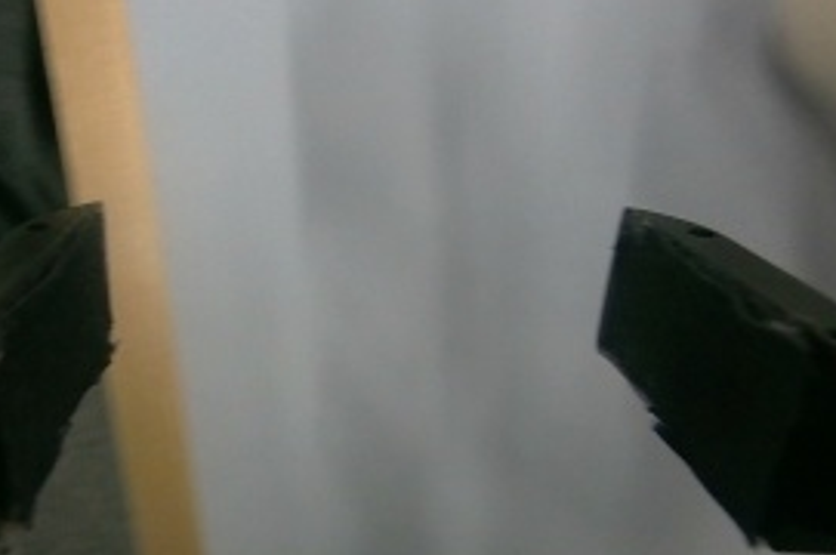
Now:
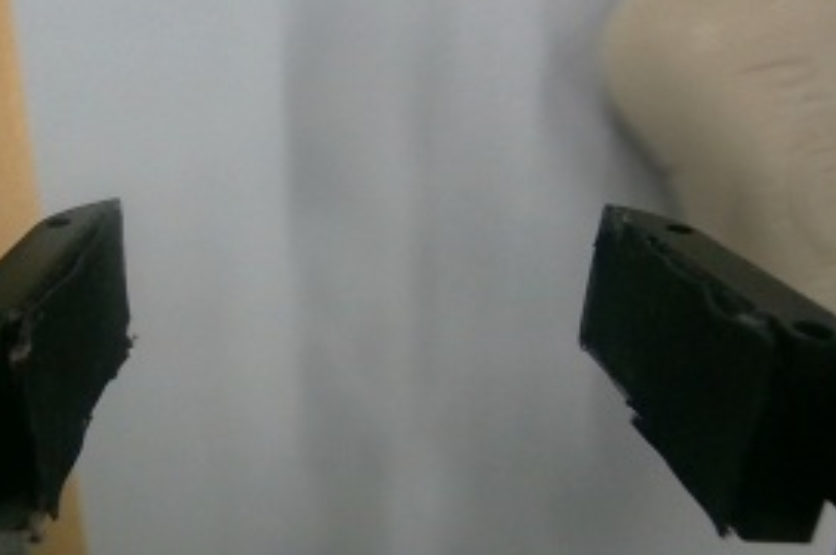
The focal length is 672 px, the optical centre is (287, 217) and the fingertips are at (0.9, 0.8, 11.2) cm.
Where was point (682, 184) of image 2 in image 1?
out of view
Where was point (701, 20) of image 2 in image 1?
out of view
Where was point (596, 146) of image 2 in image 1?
[759, 113]
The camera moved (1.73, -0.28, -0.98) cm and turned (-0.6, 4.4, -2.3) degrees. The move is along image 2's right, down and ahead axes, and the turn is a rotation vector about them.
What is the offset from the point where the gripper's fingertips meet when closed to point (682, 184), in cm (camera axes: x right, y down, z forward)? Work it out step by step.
Same point in image 1: out of view, so can't triangulate
Depth ~ 15.1 cm
Right of the camera = (x - centre x) * depth / focal length = (682 - 287) * 15.1 / 672 = 8.9 cm
Down from the camera = (y - centre y) * depth / focal length = (184 - 217) * 15.1 / 672 = -0.7 cm
Offset = (right, down, depth) - fingertips = (8.9, -0.7, 15.1) - (0.9, 0.8, 11.2) = (8.0, -1.5, 3.9) cm
Between the fingers? no
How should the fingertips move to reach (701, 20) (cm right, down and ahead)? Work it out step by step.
Same point in image 1: out of view, so can't triangulate
Depth ~ 14.2 cm
Right of the camera ~ 8.9 cm
Down from the camera ~ -4.2 cm
Offset = (right, down, depth) - fingertips = (8.9, -4.2, 14.2) - (0.9, 0.8, 11.2) = (8.0, -5.0, 3.0) cm
Between the fingers? no
